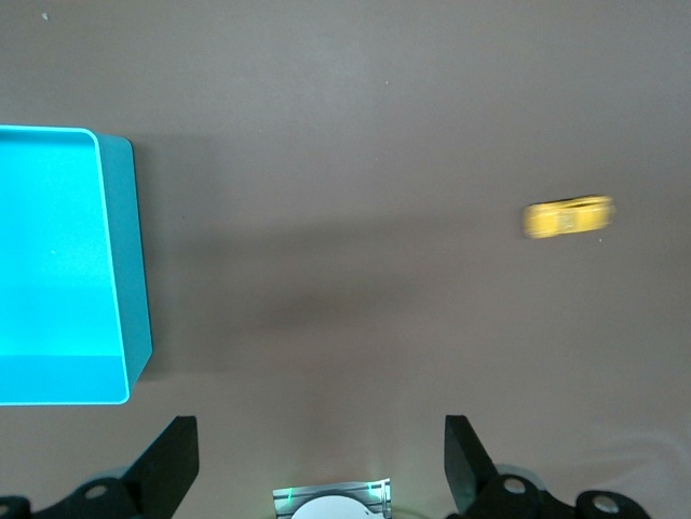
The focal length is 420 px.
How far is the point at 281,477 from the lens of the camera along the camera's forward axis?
0.622m

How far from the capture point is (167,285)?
0.513 meters

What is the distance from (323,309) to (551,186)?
32.0cm

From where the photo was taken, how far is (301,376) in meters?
0.568

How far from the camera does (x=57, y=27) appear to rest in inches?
16.42

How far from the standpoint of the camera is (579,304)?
22.17 inches

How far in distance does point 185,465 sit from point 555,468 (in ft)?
2.253

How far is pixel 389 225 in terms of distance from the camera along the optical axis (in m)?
0.508

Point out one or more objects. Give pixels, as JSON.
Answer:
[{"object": "bases", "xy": [334, 506]}]

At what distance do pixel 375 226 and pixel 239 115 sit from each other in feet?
0.651

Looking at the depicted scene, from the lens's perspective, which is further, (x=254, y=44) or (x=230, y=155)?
(x=230, y=155)

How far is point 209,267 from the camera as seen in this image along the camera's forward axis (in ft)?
1.670

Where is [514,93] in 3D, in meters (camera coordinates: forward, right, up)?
(0.469, 0.187, 0.192)

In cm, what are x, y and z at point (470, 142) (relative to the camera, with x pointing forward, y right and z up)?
(48.2, 14.0, 14.1)

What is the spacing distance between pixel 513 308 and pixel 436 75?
310 mm

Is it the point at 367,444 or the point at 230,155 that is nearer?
the point at 230,155

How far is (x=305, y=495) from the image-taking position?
2.017 feet

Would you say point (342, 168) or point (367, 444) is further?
point (367, 444)
